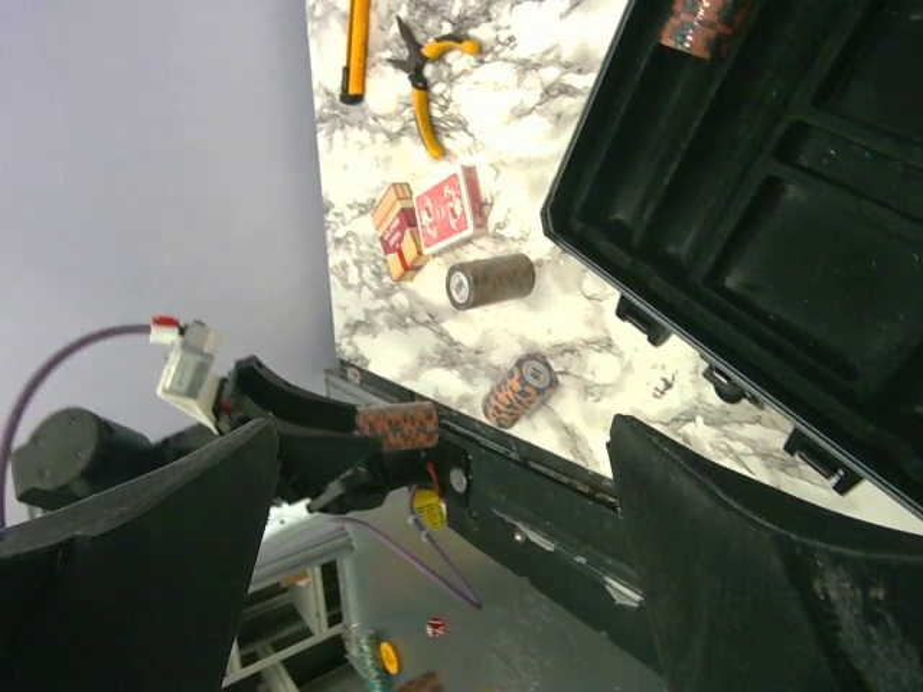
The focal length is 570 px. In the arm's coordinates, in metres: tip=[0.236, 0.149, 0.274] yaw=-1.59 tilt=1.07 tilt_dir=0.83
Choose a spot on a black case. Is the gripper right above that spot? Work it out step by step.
Black case: at (742, 188)
Spot straight below the gripper: (841, 312)
Error right in the image ≈ -0.050 m
Error up in the image ≈ 0.062 m
Image right, in the arm's axes = (cos(yaw), sin(yaw)) = (cos(-1.59), sin(-1.59)) = (-0.019, -1.000)
Image up, in the arm's axes = (-sin(yaw), cos(yaw)) = (1.000, -0.019)
Move = error right * image right + error up * image up = -0.050 * (-0.019, -1.000) + 0.062 * (1.000, -0.019) = (0.063, 0.049) m
Goal = tip + move = (0.236, 0.149) + (0.063, 0.049) = (0.299, 0.198) m
Length of the move = sqrt(0.063^2 + 0.049^2) = 0.080 m
Lined up (within 0.02 m)? 0.080 >= 0.02, so no
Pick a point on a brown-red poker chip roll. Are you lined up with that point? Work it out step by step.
Brown-red poker chip roll: at (405, 426)
Spot straight below the gripper: (841, 312)
Error right in the image ≈ -0.281 m
Error up in the image ≈ -0.125 m
Image right, in the arm's axes = (cos(yaw), sin(yaw)) = (cos(-1.59), sin(-1.59)) = (-0.019, -1.000)
Image up, in the arm's axes = (-sin(yaw), cos(yaw)) = (1.000, -0.019)
Move = error right * image right + error up * image up = -0.281 * (-0.019, -1.000) + (-0.125) * (1.000, -0.019) = (-0.120, 0.283) m
Goal = tip + move = (0.236, 0.149) + (-0.120, 0.283) = (0.116, 0.432) m
Length of the move = sqrt((-0.120)^2 + 0.283^2) = 0.307 m
Lined up (within 0.02 m)? 0.307 >= 0.02, so no
